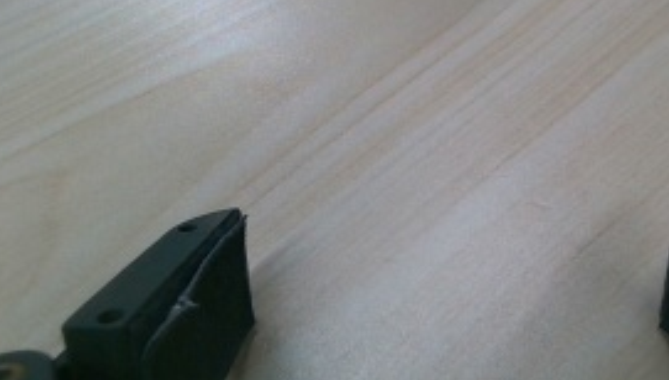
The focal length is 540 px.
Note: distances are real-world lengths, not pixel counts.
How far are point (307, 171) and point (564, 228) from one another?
2.29 inches

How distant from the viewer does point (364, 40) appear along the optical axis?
0.14 metres

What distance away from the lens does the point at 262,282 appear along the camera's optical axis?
0.11m

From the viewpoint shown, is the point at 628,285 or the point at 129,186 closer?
the point at 628,285

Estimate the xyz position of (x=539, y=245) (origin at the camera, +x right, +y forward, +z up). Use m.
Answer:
(0.043, 0.109, -0.012)

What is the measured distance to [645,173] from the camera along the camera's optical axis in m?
0.11

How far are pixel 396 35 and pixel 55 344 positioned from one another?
4.10 inches

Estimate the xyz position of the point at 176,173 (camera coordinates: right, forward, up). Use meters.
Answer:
(-0.035, 0.127, 0.004)

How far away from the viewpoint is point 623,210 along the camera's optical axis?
0.11m

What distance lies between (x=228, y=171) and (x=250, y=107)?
0.02 m

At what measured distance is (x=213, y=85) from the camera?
5.48 inches

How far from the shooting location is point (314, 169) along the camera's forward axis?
124mm

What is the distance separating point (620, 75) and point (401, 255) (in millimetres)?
74

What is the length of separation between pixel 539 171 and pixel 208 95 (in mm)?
82

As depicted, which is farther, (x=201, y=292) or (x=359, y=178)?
(x=359, y=178)

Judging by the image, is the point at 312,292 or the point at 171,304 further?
the point at 312,292

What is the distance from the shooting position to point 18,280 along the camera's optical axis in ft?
0.39

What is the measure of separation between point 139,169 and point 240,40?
43mm

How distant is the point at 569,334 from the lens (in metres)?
0.10

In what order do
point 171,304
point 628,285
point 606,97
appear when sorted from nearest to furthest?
point 171,304 → point 628,285 → point 606,97

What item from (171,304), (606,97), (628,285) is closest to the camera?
(171,304)

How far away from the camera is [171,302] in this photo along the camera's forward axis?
0.07m

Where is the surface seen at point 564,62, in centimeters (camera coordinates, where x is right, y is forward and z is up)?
(5.9, 13.1, 3.3)
